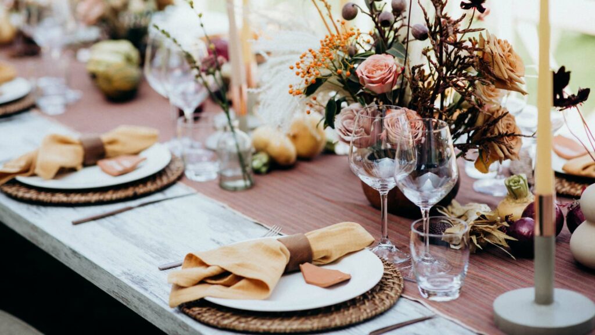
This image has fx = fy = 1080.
> What width must the gripper clear to close on the wine glass located at 380,161?
9 cm
> How long is the white dinner plate located at 314,293, as best you can tell?
25 cm
> how long is the mustard yellow napkin located at 256,263
28 cm
> The silver fork, length end to end?
21 cm
